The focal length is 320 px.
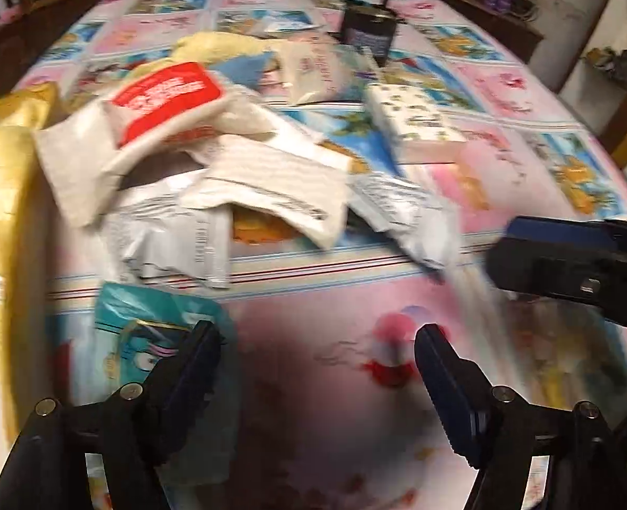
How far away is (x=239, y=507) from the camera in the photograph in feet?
0.316

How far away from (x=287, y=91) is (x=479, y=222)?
0.569 ft

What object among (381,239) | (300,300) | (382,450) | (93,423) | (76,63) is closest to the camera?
(93,423)

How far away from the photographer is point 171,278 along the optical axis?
5.50 inches

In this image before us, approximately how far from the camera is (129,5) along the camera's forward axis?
1.138ft

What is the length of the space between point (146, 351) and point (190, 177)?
9.2 centimetres

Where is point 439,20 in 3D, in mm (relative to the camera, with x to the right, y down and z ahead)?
(226, -422, 440)

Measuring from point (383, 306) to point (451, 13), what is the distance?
620 millimetres

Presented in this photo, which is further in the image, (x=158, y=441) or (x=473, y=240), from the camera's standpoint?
(x=473, y=240)

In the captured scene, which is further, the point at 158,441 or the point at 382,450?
the point at 382,450

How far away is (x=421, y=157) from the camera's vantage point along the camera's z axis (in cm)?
20.8

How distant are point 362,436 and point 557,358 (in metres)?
0.130

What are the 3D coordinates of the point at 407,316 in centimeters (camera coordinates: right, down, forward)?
(4.5, 3.0, 15.2)

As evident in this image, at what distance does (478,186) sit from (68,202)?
10.21 inches

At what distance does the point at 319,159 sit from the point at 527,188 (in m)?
0.184

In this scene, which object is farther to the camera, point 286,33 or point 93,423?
point 286,33

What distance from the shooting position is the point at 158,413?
66 millimetres

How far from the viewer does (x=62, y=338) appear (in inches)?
4.64

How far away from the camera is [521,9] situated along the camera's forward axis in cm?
101.4

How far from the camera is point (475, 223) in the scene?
0.193 m

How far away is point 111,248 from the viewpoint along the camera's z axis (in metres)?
0.134

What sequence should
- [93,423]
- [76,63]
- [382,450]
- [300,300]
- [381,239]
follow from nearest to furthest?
[93,423] → [382,450] → [300,300] → [381,239] → [76,63]

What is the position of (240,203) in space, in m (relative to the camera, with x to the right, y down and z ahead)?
(-0.032, -0.023, 0.140)
